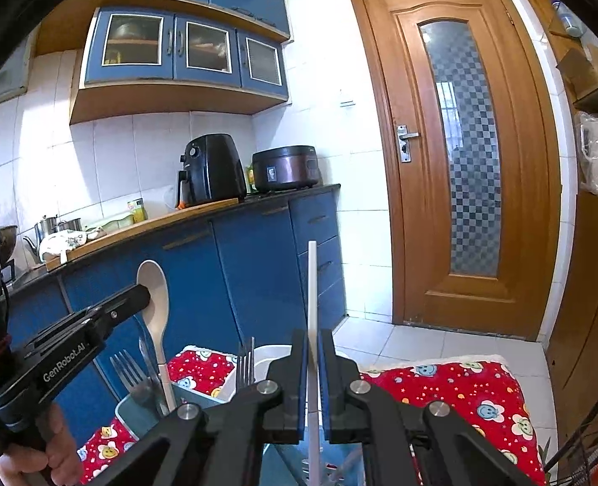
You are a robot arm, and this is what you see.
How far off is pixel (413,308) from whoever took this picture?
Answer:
127 centimetres.
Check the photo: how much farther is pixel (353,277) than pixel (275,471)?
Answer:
132 centimetres.
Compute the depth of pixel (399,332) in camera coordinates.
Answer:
127 centimetres.
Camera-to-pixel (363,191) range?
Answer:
127 centimetres.
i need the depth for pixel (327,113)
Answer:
125 centimetres.
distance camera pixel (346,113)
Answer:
119 centimetres.
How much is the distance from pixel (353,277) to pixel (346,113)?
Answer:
90 centimetres.
